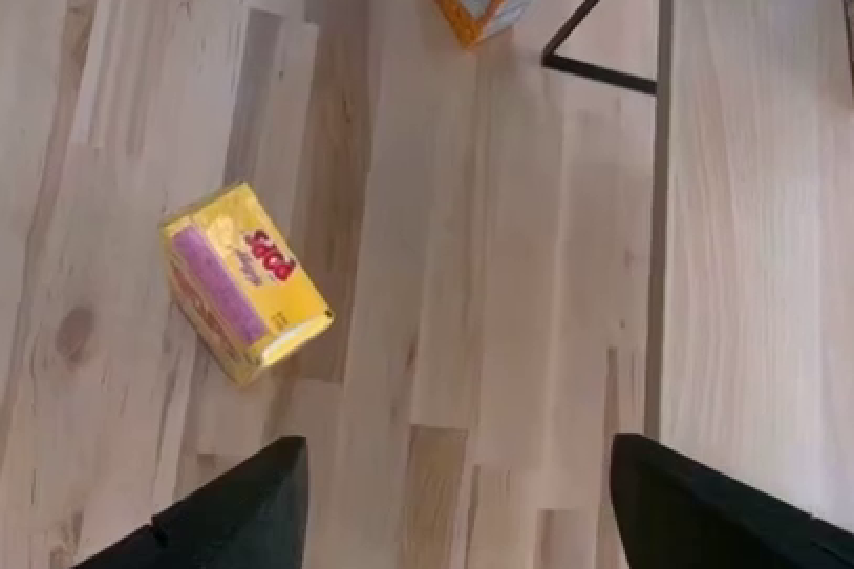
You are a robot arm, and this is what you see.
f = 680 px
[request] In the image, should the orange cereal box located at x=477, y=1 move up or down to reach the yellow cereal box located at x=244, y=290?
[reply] Down.
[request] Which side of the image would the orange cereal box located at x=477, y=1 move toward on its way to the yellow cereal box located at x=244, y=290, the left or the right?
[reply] Left.
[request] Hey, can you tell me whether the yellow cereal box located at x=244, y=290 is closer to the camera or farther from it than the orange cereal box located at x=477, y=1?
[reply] Closer.
